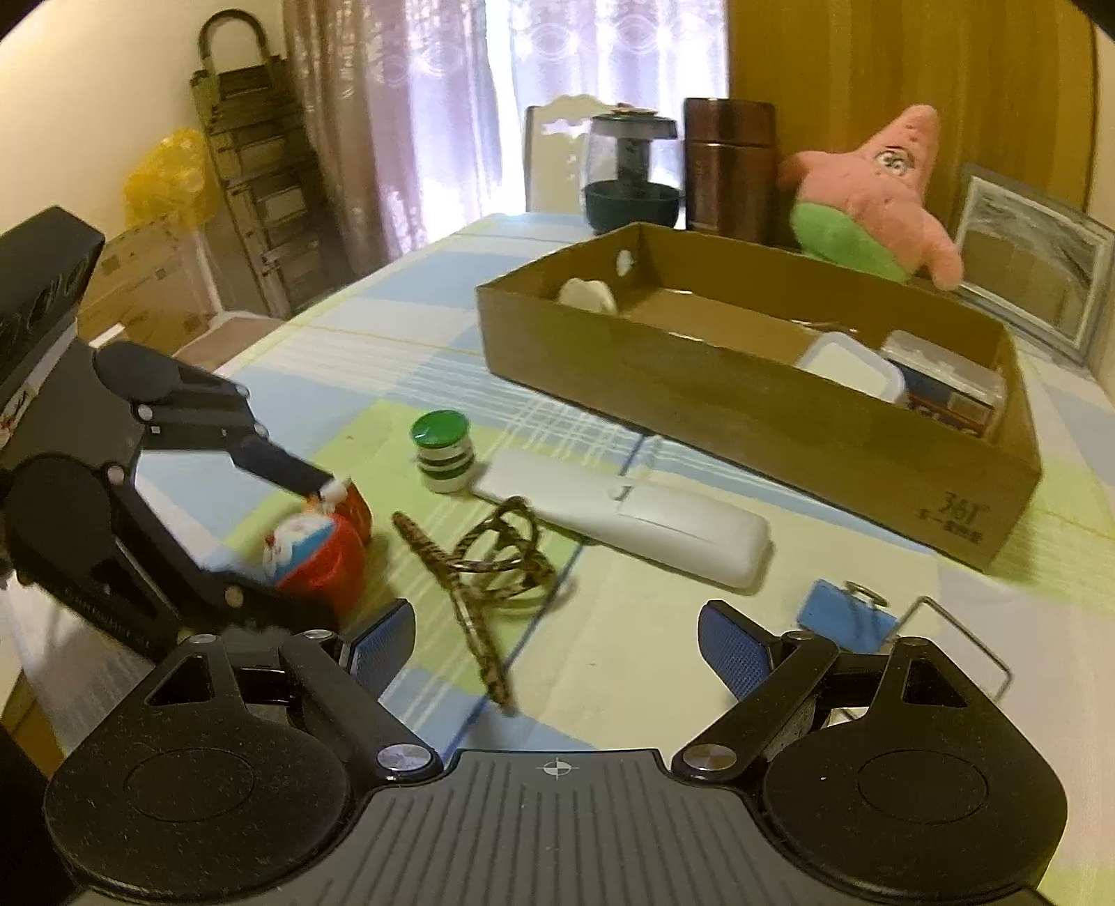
Going straight from the pink starfish plush at [877, 184] to the brown flask at [729, 136] covers 164 mm.
The cardboard box at [698, 353] and the white case at [702, 536] are 90 mm apart.
Between the cardboard box at [698, 353] and the pink starfish plush, the greater distance from the camera belongs to the pink starfish plush.
